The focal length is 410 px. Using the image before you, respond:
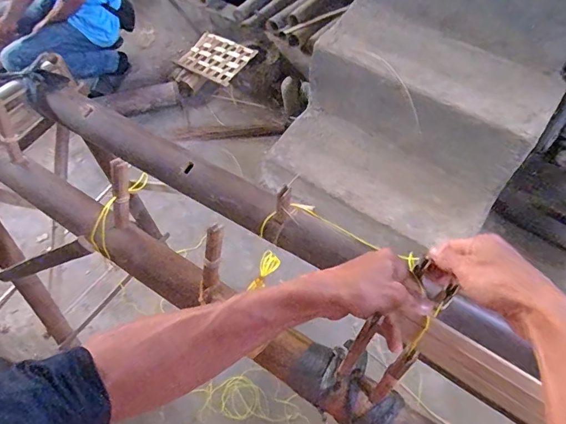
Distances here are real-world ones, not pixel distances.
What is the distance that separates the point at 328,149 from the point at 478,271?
1.060m

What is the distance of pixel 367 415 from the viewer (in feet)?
1.212

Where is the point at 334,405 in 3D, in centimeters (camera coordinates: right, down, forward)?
(4.7, 17.6, 37.2)

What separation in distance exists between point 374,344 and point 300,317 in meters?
0.960

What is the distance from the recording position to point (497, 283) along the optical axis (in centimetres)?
29.1

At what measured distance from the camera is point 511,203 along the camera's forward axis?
1471 millimetres

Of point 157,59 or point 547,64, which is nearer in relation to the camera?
point 547,64

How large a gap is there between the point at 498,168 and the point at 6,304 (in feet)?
5.137

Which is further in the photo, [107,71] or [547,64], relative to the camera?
[107,71]

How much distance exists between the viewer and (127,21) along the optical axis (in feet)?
6.574

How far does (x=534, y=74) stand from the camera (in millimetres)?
1117

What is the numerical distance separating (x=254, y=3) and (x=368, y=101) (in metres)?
0.799

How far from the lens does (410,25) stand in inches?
47.04

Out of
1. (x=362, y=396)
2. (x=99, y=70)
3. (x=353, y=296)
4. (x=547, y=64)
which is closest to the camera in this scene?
(x=353, y=296)

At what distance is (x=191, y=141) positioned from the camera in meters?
1.597

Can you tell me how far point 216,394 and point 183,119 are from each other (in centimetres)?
111.2

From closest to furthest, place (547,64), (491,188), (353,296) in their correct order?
(353,296) < (547,64) < (491,188)

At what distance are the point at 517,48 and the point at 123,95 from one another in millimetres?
1395

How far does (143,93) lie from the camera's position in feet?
5.521

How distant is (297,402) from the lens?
1.147m

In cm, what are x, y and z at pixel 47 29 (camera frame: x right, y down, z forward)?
(-84.1, -65.4, 146.8)

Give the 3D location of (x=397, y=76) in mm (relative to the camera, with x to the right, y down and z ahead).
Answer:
(341, -406, 1226)

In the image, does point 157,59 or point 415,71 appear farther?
point 157,59
